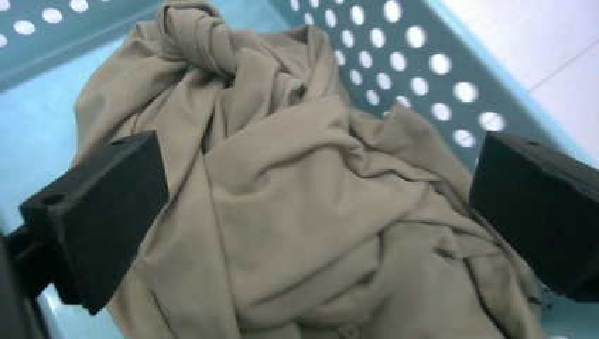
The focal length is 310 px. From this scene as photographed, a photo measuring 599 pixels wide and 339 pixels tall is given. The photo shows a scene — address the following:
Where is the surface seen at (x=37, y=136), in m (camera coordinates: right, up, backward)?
(-0.143, 0.018, -0.166)

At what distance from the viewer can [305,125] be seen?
0.410 feet

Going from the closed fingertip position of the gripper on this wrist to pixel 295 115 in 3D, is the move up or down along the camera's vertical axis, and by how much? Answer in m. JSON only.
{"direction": "up", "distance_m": 0.018}

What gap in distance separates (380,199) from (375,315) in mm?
43

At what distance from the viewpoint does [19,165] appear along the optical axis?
16.1 cm

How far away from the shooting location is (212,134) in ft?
0.466

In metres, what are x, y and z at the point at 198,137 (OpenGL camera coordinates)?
(-0.045, 0.014, -0.135)

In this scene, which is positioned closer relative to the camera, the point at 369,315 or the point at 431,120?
the point at 369,315

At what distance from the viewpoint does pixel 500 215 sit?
7.9cm

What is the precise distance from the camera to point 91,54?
0.601ft

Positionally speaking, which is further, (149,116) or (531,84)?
(531,84)

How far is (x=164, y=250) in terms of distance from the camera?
0.385 feet

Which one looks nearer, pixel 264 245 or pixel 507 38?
pixel 264 245

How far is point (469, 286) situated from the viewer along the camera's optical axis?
13.2cm

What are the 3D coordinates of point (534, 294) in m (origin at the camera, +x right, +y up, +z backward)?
(0.103, -0.055, -0.133)

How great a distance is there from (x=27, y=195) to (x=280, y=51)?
0.492 ft

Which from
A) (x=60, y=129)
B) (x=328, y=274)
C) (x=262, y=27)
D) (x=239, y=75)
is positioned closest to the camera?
(x=328, y=274)

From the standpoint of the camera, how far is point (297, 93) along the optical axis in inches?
5.46

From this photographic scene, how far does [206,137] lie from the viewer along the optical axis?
0.144 metres

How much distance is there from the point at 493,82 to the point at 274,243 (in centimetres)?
9.8

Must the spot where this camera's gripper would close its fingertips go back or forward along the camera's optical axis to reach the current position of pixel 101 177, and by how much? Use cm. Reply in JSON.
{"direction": "back", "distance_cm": 4.7}

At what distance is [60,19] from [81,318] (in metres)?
0.160

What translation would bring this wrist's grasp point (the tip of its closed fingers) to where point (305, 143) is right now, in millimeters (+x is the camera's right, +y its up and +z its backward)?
(-2, 6, -15)

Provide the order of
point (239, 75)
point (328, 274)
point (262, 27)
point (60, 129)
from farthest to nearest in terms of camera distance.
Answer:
point (262, 27)
point (60, 129)
point (239, 75)
point (328, 274)

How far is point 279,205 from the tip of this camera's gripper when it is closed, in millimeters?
25

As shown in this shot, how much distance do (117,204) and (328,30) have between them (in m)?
0.143

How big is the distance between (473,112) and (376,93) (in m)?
0.054
